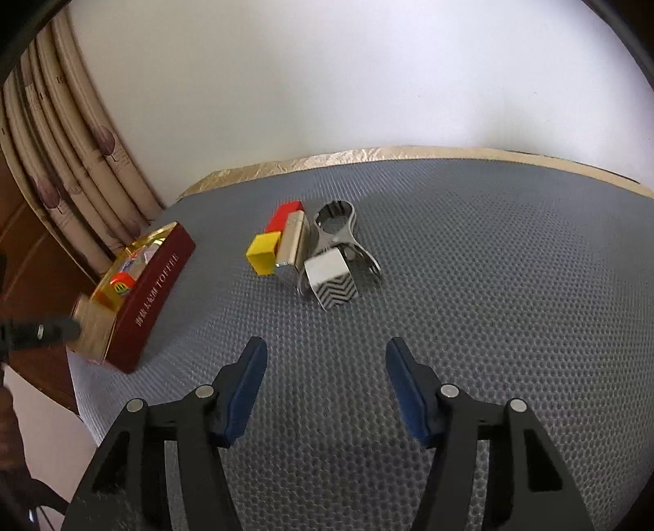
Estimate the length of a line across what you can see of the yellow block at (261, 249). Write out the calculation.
True size ≈ 4.2 cm
Opposite edges: (257, 274), (265, 232)
Apparent size = √((265 - 257)² + (274 - 232)²) = 43 px
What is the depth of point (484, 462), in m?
0.08
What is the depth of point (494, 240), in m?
0.17
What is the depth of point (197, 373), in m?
0.18
